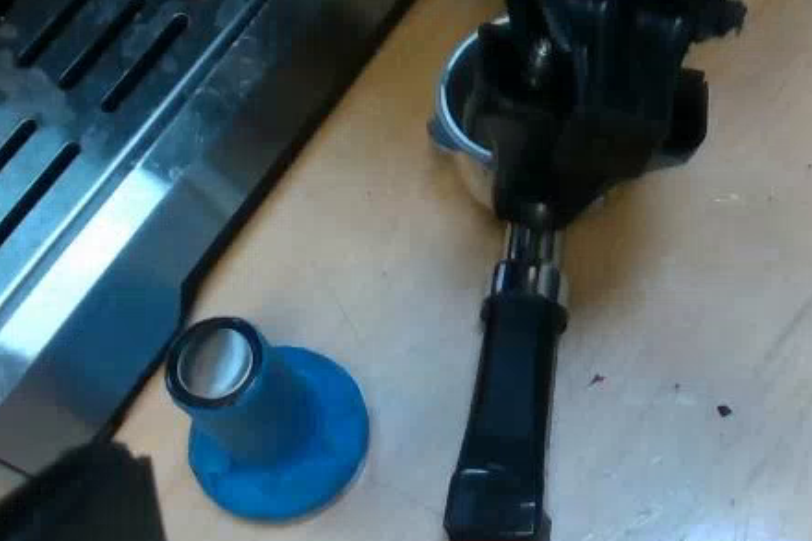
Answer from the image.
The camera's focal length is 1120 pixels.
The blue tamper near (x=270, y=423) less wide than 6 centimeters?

Yes.

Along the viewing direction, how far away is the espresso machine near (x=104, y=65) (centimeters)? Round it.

The espresso machine near (x=104, y=65) sits about 32 centimeters away.

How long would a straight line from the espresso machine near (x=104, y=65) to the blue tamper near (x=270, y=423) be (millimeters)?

Straight line: 117 millimeters.

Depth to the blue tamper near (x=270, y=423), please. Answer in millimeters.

The camera is 286 millimeters from the blue tamper near (x=270, y=423).

